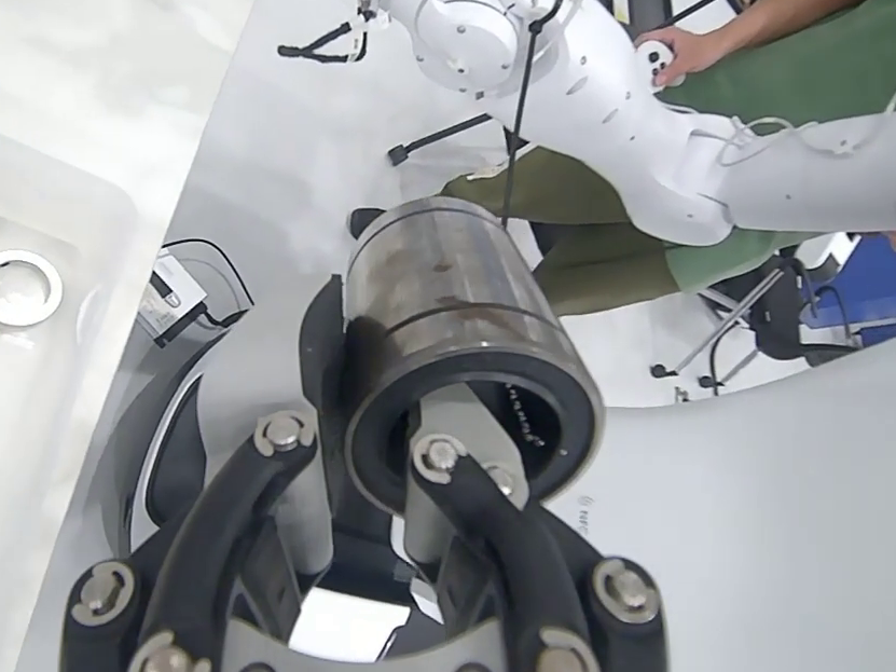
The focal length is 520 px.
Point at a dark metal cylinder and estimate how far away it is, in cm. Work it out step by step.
Location: (445, 302)
Edges: (346, 362), (570, 339)
Span in the image = sqrt((570 - 346)**2 + (362 - 339)**2) = 225 px
True span ~ 5.0 cm
Depth = focal length * true span / span in the image = 520 * 5.0 / 225 = 11.6 cm
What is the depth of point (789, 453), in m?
0.30
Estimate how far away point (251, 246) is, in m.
1.26
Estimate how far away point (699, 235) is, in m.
0.53
